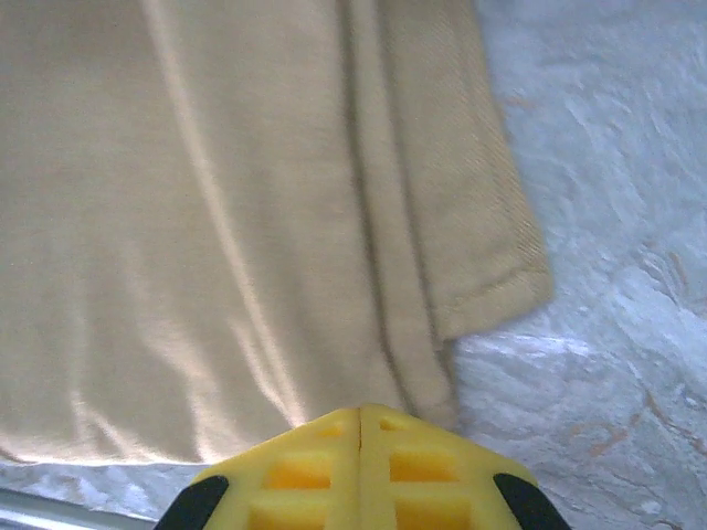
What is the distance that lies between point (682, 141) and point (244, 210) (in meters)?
0.13

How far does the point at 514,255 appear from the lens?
141 mm

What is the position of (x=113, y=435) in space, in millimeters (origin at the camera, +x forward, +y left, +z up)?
(184, 104, -73)

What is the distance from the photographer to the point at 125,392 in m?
0.18

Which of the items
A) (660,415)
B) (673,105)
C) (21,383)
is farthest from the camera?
(21,383)

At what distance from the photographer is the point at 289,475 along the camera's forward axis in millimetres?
73

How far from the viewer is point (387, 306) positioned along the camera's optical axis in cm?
14.3

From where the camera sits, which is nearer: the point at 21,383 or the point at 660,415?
the point at 660,415

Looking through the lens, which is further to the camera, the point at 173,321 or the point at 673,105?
the point at 173,321

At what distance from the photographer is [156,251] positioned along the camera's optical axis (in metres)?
0.16

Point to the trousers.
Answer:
(222, 220)

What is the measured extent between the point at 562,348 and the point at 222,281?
0.399ft

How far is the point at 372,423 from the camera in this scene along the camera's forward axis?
82mm

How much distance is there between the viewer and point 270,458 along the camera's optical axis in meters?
0.07

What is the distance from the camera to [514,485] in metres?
0.06

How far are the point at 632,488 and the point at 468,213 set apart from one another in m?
0.11

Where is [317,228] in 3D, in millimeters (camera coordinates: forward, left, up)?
(136, 12, 12)

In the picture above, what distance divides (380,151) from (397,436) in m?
0.09
